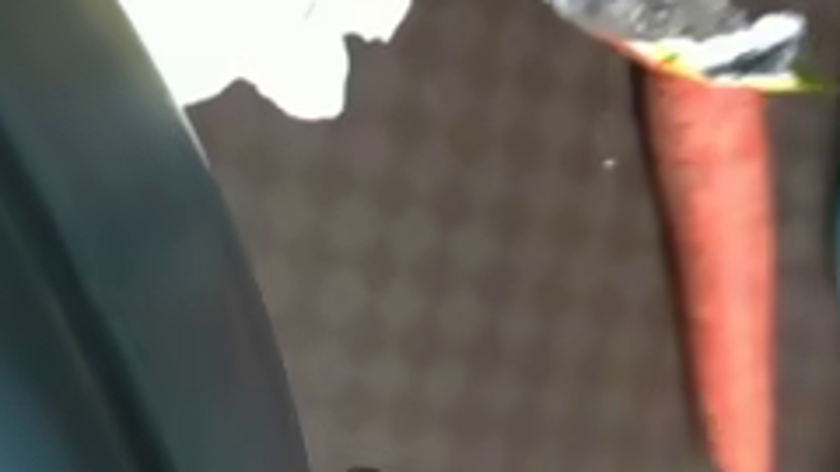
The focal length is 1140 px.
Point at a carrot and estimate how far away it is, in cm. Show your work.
Position in the image: (708, 120)
Edge pixels: (682, 288), (776, 278)
Span in the image = √((776 − 682)² + (288 − 278)²) = 95 px
Physical span ≈ 2.5 cm
Depth = focal length × physical span / span in the image = 1140 × 2.5 / 95 = 30.0 cm
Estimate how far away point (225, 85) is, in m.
0.256
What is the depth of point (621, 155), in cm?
30.6
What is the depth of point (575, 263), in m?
0.303
